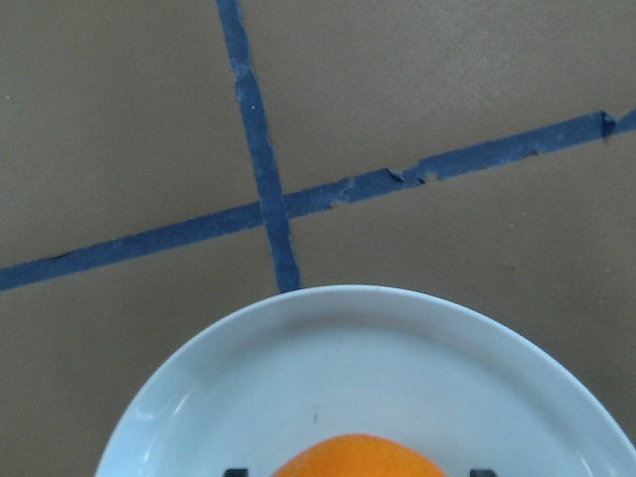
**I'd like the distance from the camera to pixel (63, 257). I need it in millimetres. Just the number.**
194

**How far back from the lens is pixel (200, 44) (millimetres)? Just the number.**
197

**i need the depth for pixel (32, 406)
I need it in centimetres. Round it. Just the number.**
19

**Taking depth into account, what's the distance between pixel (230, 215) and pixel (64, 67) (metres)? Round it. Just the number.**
0.11

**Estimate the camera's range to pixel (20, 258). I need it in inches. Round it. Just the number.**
8

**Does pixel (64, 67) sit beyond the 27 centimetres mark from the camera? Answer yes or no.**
no

